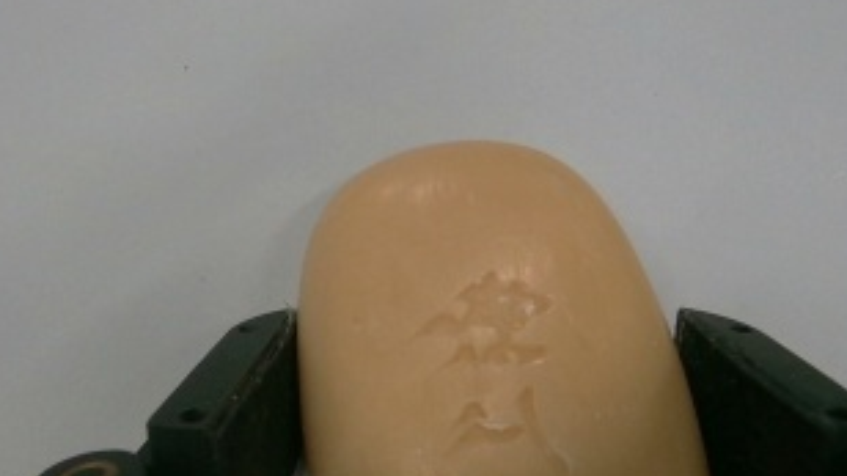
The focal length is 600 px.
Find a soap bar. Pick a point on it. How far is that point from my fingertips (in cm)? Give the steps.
Where the fingertips would meet: at (477, 356), depth ≈ 11.4 cm
Soap bar: at (504, 455), depth ≈ 7.0 cm
Forward = object depth - fingertip depth = 7.0 - 11.4 = -4.4 cm
Right of the fingertips ≈ 0.0 cm
Down from the fingertips ≈ 0.9 cm
Distance = √(forward² + right² + down²) = √((-4.4)² + 0.0² + 0.9²) = 4.5 cm
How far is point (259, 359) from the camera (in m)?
0.080
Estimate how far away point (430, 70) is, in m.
0.132
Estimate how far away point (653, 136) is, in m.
0.126
